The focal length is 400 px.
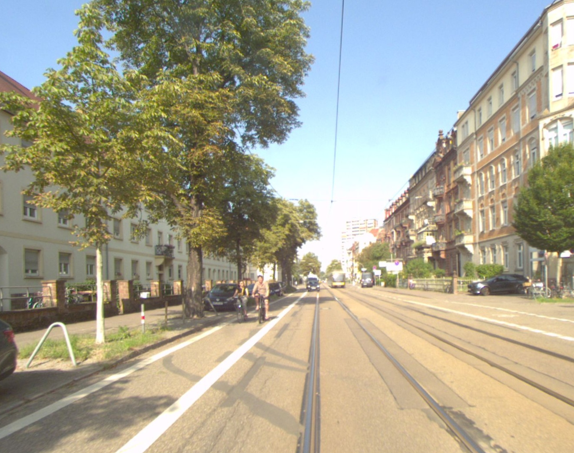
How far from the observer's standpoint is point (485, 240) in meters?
38.8

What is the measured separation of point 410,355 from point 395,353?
1.26 ft

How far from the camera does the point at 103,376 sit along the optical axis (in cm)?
736

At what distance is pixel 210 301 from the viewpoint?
20324 millimetres

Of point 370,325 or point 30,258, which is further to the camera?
point 30,258

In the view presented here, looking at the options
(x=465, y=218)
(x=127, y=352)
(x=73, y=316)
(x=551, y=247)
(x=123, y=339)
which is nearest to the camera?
(x=127, y=352)

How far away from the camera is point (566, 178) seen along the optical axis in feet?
69.2

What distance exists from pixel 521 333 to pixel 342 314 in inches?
330

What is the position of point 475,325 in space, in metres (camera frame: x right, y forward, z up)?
(6.29, 12.36, -3.26)

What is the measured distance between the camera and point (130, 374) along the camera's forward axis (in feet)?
24.5

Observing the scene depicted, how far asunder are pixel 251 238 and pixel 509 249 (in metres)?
23.3

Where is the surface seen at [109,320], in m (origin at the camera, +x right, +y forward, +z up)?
(-7.42, 17.39, -4.06)

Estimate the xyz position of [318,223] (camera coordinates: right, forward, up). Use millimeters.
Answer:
(4964, 58485, 169)

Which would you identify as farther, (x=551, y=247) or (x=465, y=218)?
(x=465, y=218)

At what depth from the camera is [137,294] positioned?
21592mm

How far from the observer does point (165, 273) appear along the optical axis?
40187 mm

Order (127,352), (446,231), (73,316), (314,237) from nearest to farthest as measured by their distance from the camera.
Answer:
(127,352)
(73,316)
(446,231)
(314,237)

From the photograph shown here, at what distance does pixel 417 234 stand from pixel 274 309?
50.5 metres

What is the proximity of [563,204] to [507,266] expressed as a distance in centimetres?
1420

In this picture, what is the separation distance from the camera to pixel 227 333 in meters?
12.8

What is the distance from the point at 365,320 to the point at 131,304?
11445mm

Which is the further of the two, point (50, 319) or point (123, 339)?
point (50, 319)

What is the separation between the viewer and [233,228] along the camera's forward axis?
93.6 ft
